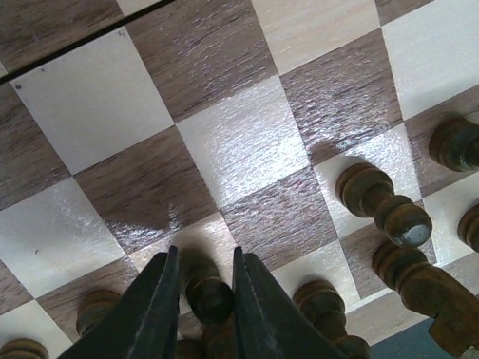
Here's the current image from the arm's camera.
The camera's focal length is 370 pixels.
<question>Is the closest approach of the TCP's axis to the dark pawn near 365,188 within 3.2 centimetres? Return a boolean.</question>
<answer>false</answer>
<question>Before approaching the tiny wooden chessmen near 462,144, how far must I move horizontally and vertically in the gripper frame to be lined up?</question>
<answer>right by 0.074 metres and up by 0.025 metres</answer>
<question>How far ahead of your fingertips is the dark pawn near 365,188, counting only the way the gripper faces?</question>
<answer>0.019 metres</answer>
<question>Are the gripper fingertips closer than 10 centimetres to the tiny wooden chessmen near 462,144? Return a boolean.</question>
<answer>true</answer>
